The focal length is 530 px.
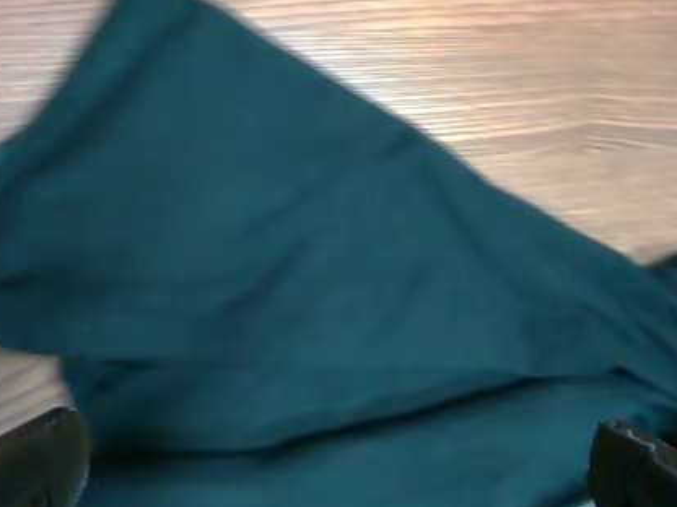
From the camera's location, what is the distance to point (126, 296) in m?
0.305

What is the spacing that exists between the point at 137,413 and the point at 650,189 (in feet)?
1.392

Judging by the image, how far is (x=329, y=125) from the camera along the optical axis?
0.349 m

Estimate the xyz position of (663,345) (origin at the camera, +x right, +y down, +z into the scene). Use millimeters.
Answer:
(240, 68, 387)

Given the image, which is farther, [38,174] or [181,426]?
[181,426]

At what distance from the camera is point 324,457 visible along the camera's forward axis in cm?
33.5

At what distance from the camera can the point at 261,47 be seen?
1.101 ft

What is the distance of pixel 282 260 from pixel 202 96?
112mm

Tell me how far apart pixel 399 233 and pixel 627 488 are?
0.285 m

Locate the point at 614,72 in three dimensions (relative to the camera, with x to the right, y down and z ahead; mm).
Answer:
(226, -149, 428)

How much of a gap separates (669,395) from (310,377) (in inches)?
10.87

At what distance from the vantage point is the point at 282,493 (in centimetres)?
32.2

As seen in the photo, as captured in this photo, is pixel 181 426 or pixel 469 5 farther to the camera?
pixel 469 5

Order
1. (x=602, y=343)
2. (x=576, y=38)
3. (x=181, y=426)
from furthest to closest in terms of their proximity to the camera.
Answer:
(x=576, y=38) → (x=602, y=343) → (x=181, y=426)

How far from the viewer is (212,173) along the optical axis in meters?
0.325

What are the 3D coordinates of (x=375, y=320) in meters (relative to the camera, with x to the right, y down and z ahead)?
(0.025, 0.046, 0.358)

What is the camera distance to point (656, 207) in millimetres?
437

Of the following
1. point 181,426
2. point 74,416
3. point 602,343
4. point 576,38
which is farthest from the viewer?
point 576,38

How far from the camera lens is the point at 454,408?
1.192 ft

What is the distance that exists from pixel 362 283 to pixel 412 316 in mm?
44

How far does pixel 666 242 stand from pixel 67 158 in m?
0.454

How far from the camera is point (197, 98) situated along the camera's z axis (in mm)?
323

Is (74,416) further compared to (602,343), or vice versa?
(602,343)
